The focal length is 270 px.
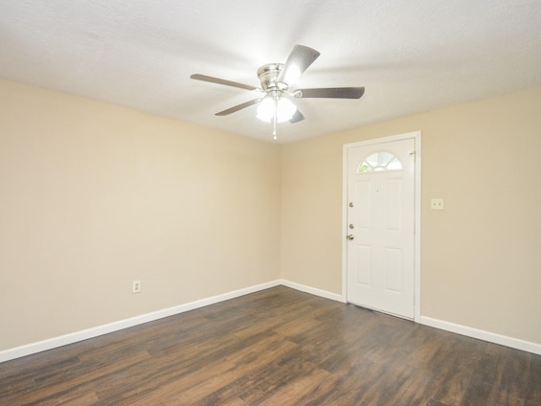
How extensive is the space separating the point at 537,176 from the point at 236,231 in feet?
10.7

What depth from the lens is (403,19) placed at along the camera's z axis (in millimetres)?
1581

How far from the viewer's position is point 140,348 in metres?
2.44

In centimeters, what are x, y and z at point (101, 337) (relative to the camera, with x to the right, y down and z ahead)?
(-168, 133, 262)

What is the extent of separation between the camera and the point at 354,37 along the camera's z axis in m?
1.73

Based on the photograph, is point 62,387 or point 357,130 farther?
point 357,130

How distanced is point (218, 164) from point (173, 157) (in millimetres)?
653

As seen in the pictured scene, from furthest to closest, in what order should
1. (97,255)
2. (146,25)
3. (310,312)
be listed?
(310,312)
(97,255)
(146,25)

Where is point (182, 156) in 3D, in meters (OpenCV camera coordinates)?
(-1.10, -0.58, 3.33)

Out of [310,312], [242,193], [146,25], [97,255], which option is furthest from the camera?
[242,193]

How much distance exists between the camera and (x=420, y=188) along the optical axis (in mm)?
3139

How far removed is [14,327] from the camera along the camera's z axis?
7.25 ft

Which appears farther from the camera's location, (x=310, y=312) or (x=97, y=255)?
(x=310, y=312)

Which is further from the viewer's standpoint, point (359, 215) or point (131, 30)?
point (359, 215)

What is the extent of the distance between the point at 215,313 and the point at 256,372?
4.17 feet

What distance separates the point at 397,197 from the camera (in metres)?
3.32

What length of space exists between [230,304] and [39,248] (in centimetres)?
219

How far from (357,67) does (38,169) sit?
2.81 metres

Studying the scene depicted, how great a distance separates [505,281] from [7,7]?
13.8ft

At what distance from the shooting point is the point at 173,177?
3.24 m

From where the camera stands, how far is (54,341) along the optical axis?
7.81ft

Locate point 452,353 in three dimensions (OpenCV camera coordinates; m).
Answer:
(1.60, 1.33, 2.48)

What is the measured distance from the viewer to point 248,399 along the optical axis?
5.95 feet
